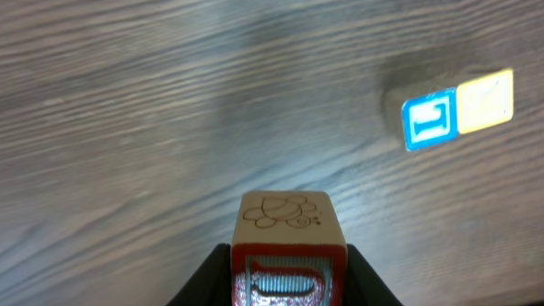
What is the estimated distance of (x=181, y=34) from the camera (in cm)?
17.5

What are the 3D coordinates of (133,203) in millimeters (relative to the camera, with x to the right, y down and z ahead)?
(-100, 37, 219)

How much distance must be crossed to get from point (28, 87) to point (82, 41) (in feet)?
0.156

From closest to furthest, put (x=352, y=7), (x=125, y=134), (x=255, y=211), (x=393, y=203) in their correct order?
(x=255, y=211) → (x=352, y=7) → (x=125, y=134) → (x=393, y=203)

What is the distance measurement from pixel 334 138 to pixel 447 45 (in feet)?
0.290

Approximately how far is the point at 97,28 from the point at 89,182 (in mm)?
104

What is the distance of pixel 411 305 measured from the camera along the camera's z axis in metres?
0.265

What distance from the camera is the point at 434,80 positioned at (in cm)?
18.0

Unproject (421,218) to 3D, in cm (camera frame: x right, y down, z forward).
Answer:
(11.6, 5.1, 22.8)

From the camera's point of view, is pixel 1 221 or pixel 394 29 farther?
pixel 1 221

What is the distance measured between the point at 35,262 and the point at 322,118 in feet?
0.822

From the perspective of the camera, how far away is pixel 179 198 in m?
0.218

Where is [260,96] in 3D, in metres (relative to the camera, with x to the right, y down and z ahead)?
(-0.007, -0.036, 0.189)

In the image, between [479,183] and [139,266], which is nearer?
[479,183]

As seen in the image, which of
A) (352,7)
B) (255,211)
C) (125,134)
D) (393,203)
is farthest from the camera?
(393,203)

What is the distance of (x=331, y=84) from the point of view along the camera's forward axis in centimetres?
18.7

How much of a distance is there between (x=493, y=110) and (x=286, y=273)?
15.9 cm

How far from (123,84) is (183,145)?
0.052m

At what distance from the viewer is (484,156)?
8.20 inches

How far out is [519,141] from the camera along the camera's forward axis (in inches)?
8.04

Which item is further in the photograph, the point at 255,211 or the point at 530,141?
the point at 530,141

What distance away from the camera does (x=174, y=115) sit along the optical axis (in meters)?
0.193

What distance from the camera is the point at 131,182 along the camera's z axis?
21.2 cm
